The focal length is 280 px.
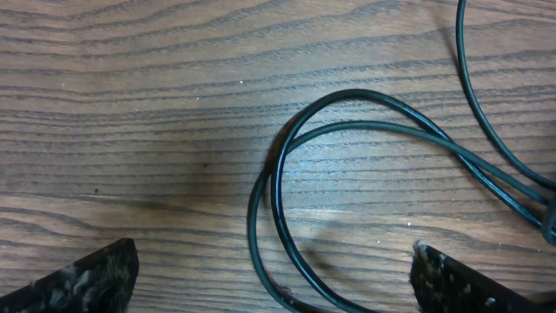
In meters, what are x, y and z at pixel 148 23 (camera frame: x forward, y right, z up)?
(0.141, -0.066, 0.067)

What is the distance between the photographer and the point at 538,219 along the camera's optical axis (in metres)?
0.156

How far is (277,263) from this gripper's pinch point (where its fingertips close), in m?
0.050

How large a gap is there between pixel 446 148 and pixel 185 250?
14.6cm

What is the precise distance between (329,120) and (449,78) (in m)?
0.074

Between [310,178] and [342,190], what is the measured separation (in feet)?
0.060

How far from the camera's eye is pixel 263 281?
0.139 meters

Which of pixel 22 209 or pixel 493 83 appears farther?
pixel 493 83

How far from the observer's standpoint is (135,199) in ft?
0.446

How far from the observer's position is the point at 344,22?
152mm

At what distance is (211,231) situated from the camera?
13.9 centimetres

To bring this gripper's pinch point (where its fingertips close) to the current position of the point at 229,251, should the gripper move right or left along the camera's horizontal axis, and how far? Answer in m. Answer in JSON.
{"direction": "left", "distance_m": 0.023}

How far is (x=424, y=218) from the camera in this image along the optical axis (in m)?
0.151

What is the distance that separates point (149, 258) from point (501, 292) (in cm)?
13.5

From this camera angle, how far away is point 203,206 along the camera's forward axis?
0.139 metres

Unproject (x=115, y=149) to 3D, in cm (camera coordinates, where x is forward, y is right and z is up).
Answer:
(13.6, -8.0, 0.4)

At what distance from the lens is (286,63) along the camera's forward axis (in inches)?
5.80

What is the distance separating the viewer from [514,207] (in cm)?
15.6

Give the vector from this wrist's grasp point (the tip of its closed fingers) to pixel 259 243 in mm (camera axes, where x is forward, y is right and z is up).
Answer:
(46, -9, -10)

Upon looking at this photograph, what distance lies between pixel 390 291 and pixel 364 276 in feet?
0.055

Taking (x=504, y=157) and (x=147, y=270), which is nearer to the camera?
(x=147, y=270)

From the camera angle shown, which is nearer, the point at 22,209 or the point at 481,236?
the point at 22,209

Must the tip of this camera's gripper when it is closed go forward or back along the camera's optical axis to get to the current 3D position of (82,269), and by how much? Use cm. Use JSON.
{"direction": "back", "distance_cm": 2.6}

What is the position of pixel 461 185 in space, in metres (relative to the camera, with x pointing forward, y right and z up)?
(0.154, 0.101, -0.016)

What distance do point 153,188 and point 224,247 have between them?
4.5 centimetres
